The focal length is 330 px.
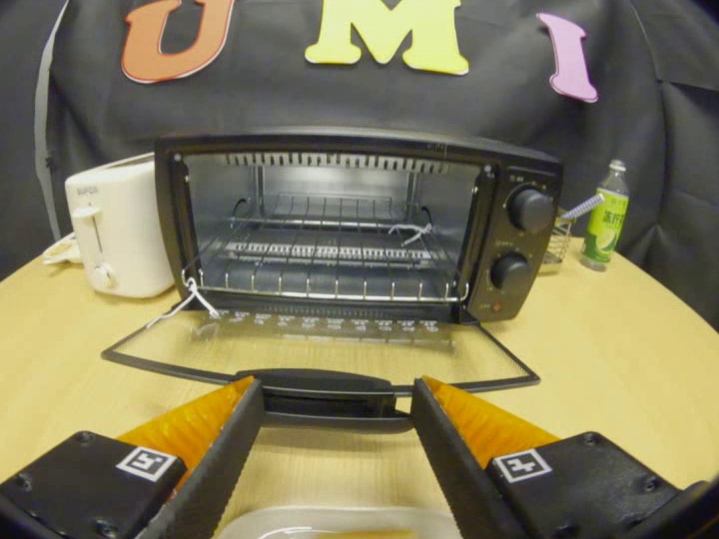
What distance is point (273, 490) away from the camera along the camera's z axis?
0.140m

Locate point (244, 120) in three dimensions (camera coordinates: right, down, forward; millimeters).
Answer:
(-217, -328, 538)

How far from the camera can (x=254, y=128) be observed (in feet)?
0.710

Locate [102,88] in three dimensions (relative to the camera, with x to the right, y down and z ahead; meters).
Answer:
(-0.572, -0.471, 0.443)

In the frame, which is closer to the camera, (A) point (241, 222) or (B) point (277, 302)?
(B) point (277, 302)

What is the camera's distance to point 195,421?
3.78 inches

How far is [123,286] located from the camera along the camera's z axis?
0.916 feet

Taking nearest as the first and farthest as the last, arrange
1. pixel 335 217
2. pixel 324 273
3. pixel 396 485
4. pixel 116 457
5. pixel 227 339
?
pixel 116 457, pixel 396 485, pixel 227 339, pixel 324 273, pixel 335 217

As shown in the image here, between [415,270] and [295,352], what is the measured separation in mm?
145

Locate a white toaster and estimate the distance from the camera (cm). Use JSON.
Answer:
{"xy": [120, 228], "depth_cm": 24.5}

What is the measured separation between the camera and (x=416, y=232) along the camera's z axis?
383mm

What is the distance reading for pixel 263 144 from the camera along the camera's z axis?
0.198 metres

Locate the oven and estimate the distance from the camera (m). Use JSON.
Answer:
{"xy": [356, 228], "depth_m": 0.403}

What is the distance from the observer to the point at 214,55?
1.556 ft

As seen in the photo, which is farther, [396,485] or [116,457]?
[396,485]

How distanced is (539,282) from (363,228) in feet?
0.814

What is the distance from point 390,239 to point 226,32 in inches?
24.12

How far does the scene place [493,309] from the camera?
0.271 m

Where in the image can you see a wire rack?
(331, 278)

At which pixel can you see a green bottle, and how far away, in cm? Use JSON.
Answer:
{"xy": [606, 219], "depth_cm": 39.9}

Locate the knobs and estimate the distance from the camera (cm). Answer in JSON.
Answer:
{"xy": [529, 210], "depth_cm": 20.9}

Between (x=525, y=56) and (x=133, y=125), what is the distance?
88.8 centimetres
